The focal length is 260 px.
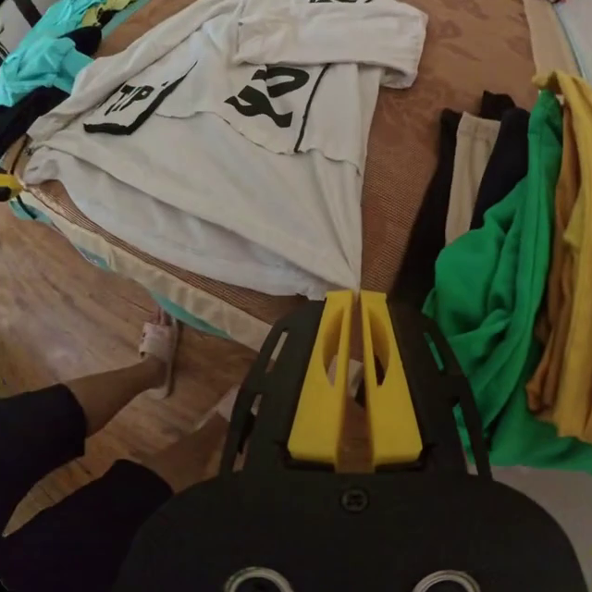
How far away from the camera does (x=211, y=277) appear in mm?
231

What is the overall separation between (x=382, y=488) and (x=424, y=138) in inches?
13.90

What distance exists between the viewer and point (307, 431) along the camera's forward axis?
6.5 cm

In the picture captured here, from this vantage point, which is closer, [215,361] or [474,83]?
[474,83]

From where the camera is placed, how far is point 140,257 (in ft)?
0.813

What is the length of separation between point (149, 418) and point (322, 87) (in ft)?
4.056

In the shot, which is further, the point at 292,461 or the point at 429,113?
the point at 429,113

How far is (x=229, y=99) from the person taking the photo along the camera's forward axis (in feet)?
0.885

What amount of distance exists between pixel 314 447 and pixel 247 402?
24mm

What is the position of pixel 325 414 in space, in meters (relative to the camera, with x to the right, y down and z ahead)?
(0.007, 0.033, 0.068)

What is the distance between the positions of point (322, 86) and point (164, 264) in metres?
0.269

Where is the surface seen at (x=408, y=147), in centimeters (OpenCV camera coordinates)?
(12.9, -18.3, 26.4)

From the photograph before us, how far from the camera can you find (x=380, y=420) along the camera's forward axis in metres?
0.064

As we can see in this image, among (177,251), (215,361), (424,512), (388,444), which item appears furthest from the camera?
(215,361)

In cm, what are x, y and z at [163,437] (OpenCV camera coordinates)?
(-59.5, 59.0, 96.2)

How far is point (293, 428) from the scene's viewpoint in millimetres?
66

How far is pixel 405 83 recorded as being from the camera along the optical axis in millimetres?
262

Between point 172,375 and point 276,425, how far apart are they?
1.064m

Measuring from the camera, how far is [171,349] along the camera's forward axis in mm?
939

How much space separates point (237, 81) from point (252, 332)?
12.52 inches

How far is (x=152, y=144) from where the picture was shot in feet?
0.907

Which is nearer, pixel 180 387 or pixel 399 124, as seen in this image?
pixel 399 124

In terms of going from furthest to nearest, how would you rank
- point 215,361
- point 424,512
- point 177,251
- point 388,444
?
point 215,361 → point 177,251 → point 388,444 → point 424,512
